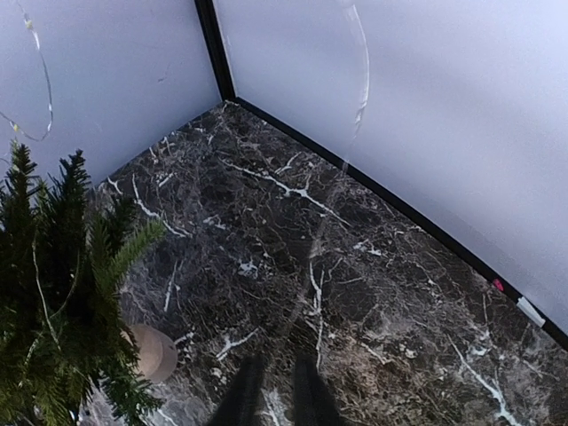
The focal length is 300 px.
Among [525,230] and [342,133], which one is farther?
[342,133]

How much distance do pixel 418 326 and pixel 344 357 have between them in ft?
0.361

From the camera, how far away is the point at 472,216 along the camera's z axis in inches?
15.41

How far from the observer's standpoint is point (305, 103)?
21.94 inches

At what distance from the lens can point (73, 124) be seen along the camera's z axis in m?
0.534

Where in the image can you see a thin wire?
(365,71)

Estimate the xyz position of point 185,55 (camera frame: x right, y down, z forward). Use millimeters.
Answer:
(-213, -371, 627)

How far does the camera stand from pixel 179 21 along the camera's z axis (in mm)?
563

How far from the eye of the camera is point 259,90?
2.160 feet

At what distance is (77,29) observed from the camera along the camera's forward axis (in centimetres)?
42.5

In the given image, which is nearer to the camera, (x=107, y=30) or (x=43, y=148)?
(x=107, y=30)

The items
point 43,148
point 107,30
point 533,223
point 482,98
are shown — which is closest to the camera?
point 482,98

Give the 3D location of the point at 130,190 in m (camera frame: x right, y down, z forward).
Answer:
(-0.301, -0.048, 0.579)

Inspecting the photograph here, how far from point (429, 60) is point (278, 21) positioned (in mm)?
281

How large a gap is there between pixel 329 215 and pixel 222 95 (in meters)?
0.477

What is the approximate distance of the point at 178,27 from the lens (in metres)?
0.572

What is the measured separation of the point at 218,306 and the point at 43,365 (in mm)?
272

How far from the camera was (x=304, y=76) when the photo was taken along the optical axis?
509mm
